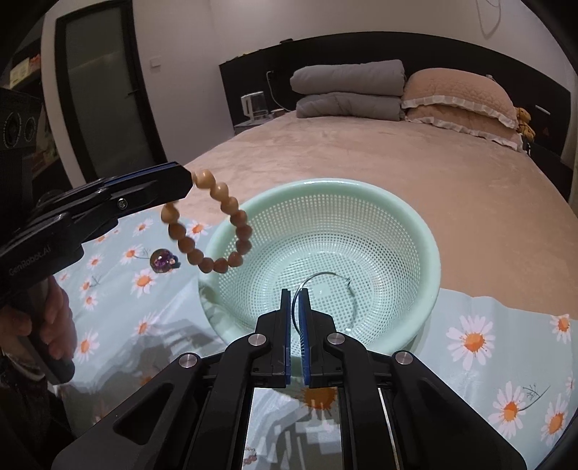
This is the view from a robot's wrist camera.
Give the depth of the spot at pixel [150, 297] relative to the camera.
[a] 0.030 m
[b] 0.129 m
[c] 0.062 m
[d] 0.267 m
d

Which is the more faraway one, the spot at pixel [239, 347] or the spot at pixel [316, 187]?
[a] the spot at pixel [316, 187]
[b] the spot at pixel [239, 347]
a

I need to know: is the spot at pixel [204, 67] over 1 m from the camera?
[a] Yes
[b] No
a

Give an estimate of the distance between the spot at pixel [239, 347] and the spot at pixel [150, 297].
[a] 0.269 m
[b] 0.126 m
a

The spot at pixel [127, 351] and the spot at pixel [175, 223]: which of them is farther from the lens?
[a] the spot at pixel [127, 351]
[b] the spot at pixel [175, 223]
a

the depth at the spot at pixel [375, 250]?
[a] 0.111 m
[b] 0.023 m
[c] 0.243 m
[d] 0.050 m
c

